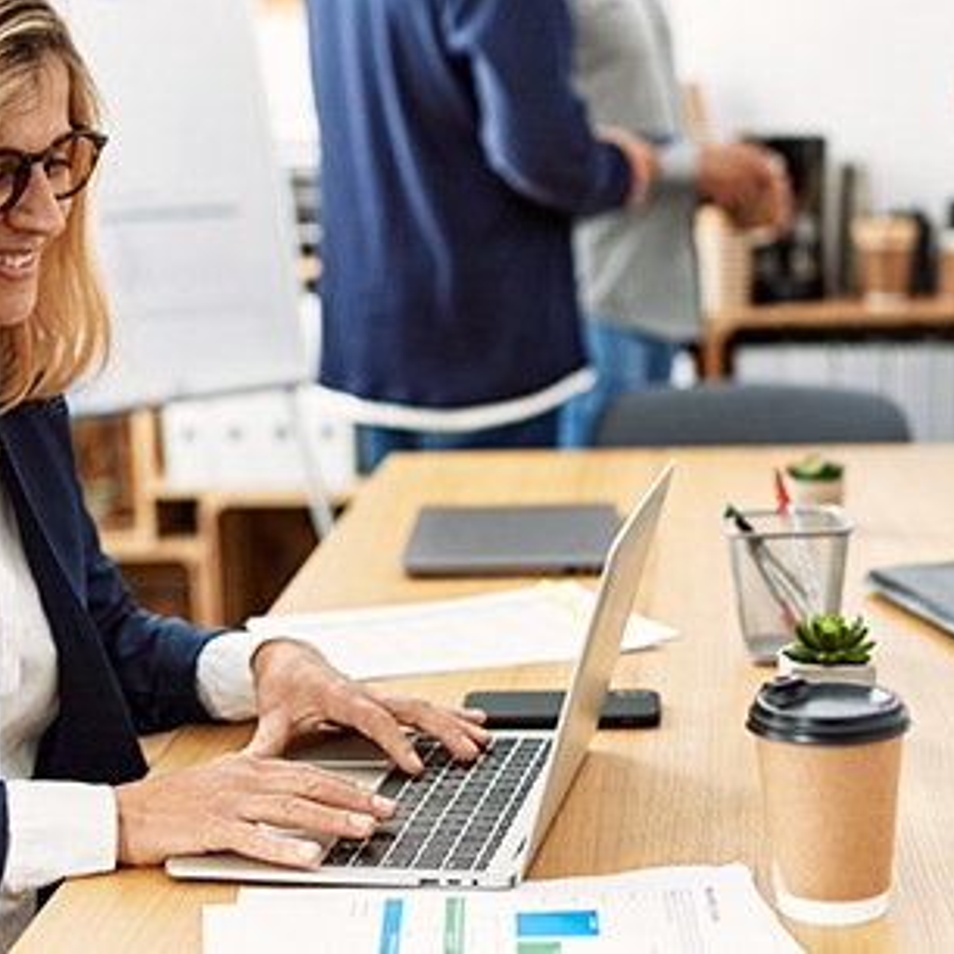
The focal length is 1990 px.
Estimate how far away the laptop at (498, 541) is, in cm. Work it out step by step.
Edges: (407, 542), (615, 538)
Physical size ≈ 22.5 cm
Size in pixels = sqrt((615 - 407)^2 + (542 - 538)^2) = 208 px
Distance = focal length * physical size / size in pixels = 1990 * 22.5 / 208 = 215.3 cm
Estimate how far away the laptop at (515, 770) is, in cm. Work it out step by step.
Edges: (168, 869), (669, 490)
Physical size ≈ 40.8 cm
Size in pixels = sqrt((669 - 168)^2 + (869 - 490)^2) = 628 px
Distance = focal length * physical size / size in pixels = 1990 * 40.8 / 628 = 129.3 cm
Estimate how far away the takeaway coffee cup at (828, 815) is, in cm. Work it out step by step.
Edges: (836, 680), (807, 924)
Physical size ≈ 14.0 cm
Size in pixels = sqrt((836 - 807)^2 + (924 - 680)^2) = 246 px
Distance = focal length * physical size / size in pixels = 1990 * 14.0 / 246 = 113.3 cm
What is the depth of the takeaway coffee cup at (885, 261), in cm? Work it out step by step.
Edges: (884, 214), (884, 308)
Physical size ≈ 20.1 cm
Size in pixels = 308 - 214 = 94 px
Distance = focal length * physical size / size in pixels = 1990 * 20.1 / 94 = 425.5 cm
